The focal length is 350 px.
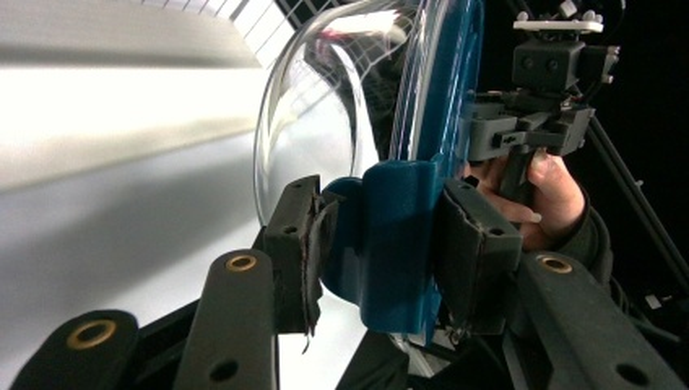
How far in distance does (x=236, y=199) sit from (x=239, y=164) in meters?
0.043

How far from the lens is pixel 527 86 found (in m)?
0.260

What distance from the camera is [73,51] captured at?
266mm

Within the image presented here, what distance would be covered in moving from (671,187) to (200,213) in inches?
48.97

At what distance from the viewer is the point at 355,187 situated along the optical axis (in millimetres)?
100

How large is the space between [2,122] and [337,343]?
304mm

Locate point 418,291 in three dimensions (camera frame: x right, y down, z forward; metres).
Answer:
(0.021, 0.027, 0.099)

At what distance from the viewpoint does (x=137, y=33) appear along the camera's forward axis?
32.2cm

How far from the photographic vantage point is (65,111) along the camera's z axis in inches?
9.45

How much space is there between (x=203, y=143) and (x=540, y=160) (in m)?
0.282

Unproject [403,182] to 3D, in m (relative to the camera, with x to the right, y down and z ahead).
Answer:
(0.015, -0.003, 0.091)

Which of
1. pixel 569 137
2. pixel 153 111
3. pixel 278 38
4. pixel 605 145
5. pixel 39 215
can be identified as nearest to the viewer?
pixel 39 215

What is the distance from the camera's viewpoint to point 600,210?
1073 mm

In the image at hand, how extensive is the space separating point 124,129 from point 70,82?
0.046 meters

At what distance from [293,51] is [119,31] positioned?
243 mm

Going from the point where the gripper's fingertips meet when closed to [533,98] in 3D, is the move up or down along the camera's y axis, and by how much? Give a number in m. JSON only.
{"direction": "up", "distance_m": 0.078}

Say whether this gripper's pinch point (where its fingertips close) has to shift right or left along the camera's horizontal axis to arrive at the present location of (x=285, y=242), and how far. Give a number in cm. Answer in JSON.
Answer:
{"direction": "left", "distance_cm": 2.2}

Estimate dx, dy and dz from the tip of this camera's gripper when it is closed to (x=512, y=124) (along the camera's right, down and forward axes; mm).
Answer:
(97, -52, 109)

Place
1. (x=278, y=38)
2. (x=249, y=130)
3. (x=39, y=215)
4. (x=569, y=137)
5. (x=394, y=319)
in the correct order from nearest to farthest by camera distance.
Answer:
(x=394, y=319) < (x=39, y=215) < (x=569, y=137) < (x=249, y=130) < (x=278, y=38)

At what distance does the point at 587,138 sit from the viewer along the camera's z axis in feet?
3.418

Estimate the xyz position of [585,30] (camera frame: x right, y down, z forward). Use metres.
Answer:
(0.162, -0.111, 0.235)

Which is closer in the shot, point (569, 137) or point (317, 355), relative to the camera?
point (569, 137)

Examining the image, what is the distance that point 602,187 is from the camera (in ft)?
3.455

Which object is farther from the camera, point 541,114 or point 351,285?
point 541,114

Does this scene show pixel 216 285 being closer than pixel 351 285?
Yes

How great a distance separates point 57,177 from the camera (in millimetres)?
220

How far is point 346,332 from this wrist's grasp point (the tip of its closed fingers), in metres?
0.283
